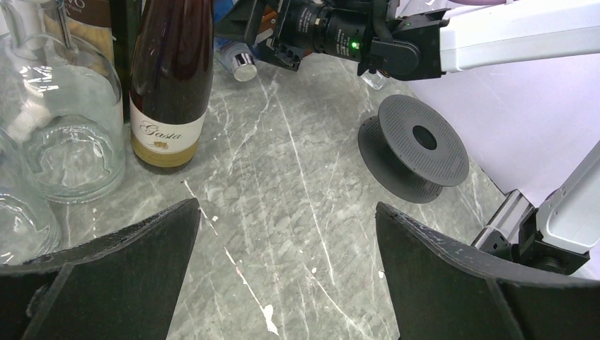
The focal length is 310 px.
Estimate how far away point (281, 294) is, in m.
0.363
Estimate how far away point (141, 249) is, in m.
0.095
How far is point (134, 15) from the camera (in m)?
0.289
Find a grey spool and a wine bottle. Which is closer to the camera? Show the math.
Grey spool: at (398, 180), depth: about 54.7 cm
Wine bottle: at (171, 66), depth: about 25.2 cm
Comparison: 25.2 < 54.7
Closer to the camera: wine bottle
